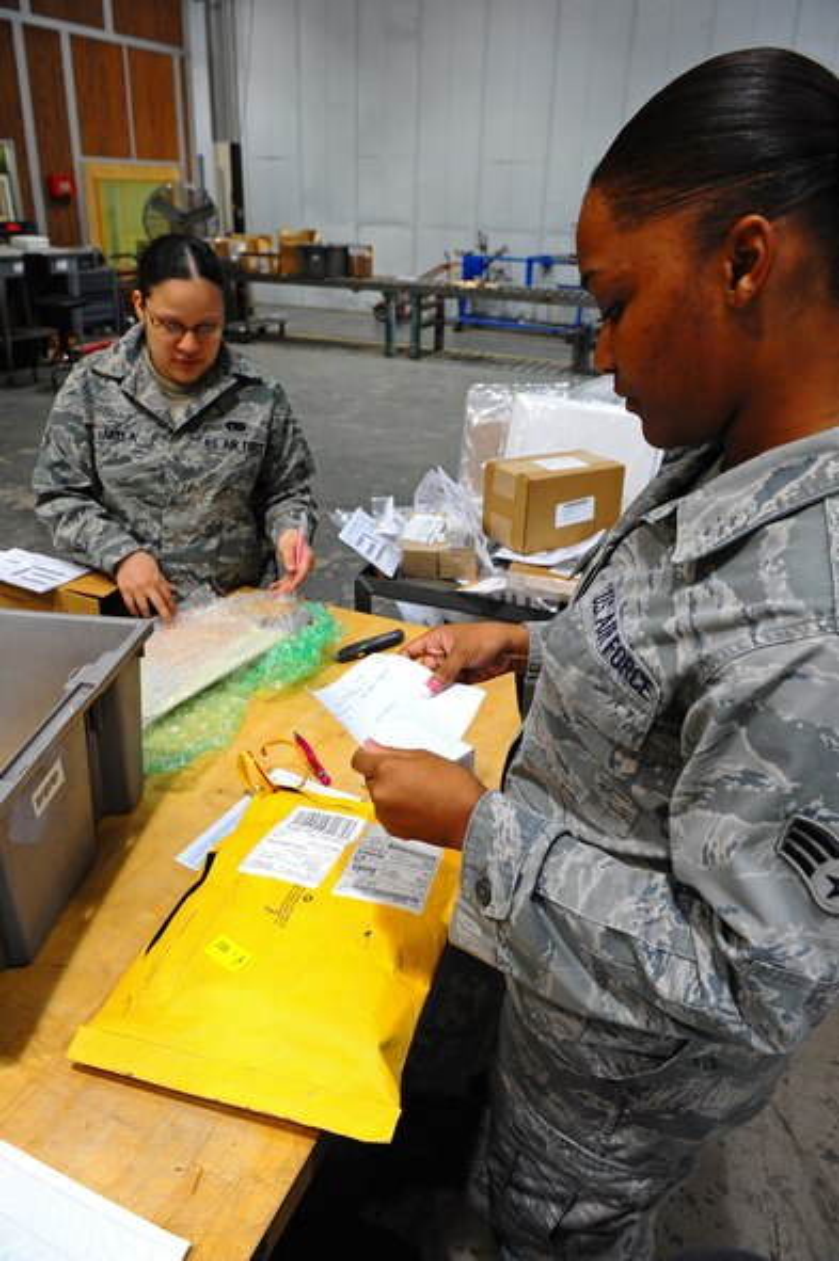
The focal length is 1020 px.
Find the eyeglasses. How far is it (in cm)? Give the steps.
Pixel: (182, 329)
Edge pixels: (150, 321), (220, 336)
Apparent size = √((220 − 150)² + (336 − 321)²) = 72 px
Physical size ≈ 12.1 cm
Depth = focal length × physical size ÷ apparent size = 1020 × 12.1 ÷ 72 = 171.4 cm
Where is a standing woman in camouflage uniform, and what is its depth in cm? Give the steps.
Pixel: (176, 449)
Edge pixels: (159, 240), (171, 615)
Apparent size = √((171 − 159)² + (615 − 240)²) = 375 px
Physical size ≈ 67.0 cm
Depth = focal length × physical size ÷ apparent size = 1020 × 67.0 ÷ 375 = 182.2 cm
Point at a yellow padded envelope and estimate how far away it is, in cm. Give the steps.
Pixel: (282, 980)
Edge pixels: (124, 1074), (457, 865)
Apparent size = √((457 − 124)² + (1074 − 865)²) = 393 px
Physical size ≈ 36.9 cm
Depth = focal length × physical size ÷ apparent size = 1020 × 36.9 ÷ 393 = 95.8 cm
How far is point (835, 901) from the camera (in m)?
0.759
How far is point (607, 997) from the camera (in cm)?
86.4
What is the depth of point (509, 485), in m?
2.071
